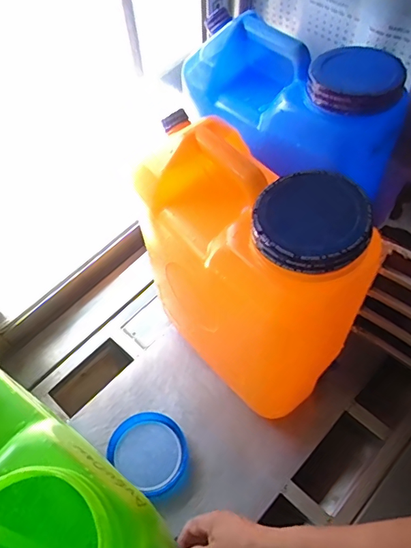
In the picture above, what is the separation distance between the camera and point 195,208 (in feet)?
1.908

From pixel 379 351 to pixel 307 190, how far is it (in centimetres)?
43.0

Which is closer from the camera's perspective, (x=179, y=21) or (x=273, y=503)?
(x=273, y=503)

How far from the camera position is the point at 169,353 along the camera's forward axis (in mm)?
835

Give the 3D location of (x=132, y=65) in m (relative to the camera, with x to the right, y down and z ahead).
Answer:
(-0.186, -0.528, 1.226)

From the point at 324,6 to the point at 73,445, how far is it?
0.665 metres

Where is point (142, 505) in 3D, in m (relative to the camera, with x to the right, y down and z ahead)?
(-0.051, 0.188, 0.386)

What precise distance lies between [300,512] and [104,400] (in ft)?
1.150

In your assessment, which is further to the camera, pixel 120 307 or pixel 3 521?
pixel 120 307

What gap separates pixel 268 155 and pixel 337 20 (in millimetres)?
220

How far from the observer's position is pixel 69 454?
0.393m

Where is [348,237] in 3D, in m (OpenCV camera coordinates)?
(0.136, -0.035, 0.459)

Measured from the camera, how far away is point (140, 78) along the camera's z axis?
123.9 centimetres

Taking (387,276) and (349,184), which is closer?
(349,184)

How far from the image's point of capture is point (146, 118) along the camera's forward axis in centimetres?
132.7

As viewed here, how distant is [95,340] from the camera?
83.9cm

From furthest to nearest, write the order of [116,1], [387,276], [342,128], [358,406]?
[116,1]
[358,406]
[387,276]
[342,128]

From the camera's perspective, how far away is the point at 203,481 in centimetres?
72.3

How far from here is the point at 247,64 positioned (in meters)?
0.692

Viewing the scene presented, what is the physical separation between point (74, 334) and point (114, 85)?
0.772 metres

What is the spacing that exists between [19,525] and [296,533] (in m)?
0.295

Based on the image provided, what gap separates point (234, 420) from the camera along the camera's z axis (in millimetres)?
775

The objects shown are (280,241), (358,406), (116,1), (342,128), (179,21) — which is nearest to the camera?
(280,241)
